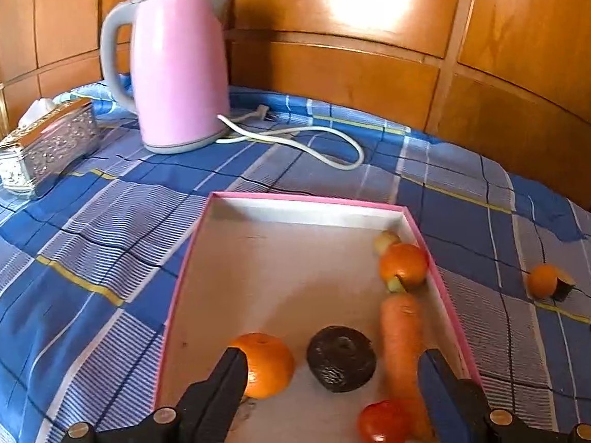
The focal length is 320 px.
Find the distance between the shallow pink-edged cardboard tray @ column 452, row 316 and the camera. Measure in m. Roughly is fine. ~0.21 m.
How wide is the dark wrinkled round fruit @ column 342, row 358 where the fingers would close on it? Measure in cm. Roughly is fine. ~4 cm.
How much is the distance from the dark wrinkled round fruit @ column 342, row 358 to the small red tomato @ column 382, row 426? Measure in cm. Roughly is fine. ~5 cm.
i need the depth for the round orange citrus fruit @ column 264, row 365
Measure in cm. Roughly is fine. ~16 cm.
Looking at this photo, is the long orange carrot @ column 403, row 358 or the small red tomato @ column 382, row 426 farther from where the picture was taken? The long orange carrot.
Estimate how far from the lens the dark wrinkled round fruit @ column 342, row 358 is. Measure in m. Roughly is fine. ~0.18 m.
